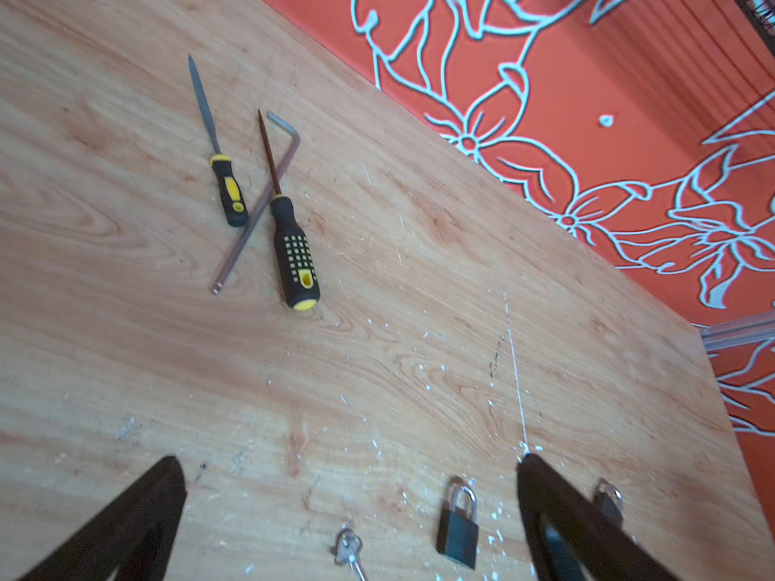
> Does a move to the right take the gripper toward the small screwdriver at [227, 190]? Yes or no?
No.
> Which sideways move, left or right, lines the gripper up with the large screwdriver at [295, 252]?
left
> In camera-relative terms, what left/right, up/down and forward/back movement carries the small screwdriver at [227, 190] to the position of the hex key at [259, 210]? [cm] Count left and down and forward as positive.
(-2.0, 1.1, 2.1)
